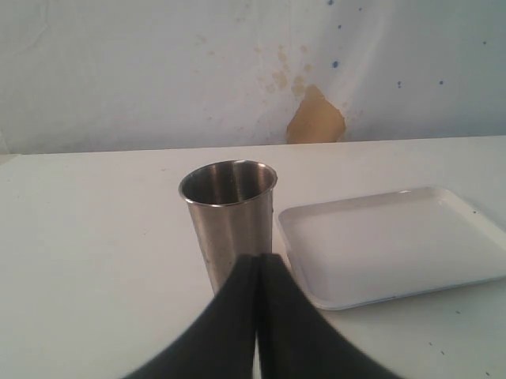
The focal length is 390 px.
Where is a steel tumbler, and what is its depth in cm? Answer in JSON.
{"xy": [228, 210], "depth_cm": 30.1}
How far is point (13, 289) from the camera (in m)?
0.401
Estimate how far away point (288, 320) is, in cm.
7.9
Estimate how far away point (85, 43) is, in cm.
66.0
